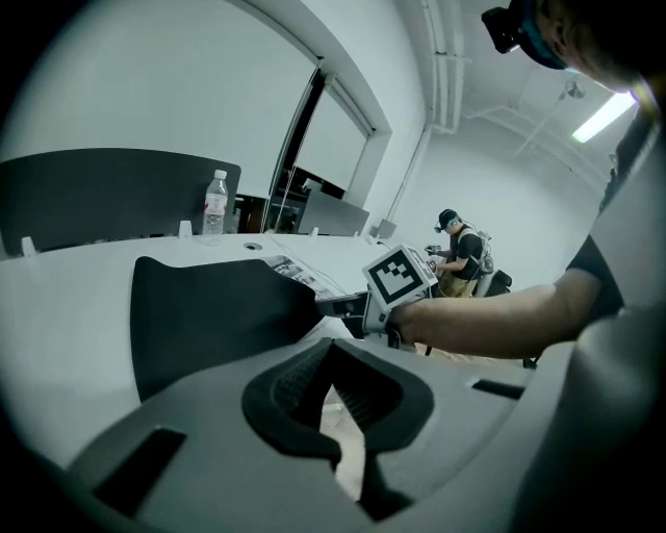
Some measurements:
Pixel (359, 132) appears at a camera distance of 1.116 m.
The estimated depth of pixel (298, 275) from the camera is 0.465 m.
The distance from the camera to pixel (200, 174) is 0.338 m.
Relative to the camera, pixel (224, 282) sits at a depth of 0.307 m.
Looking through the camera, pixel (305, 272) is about 0.498 m away.
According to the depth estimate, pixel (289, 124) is 0.619 m from the camera.
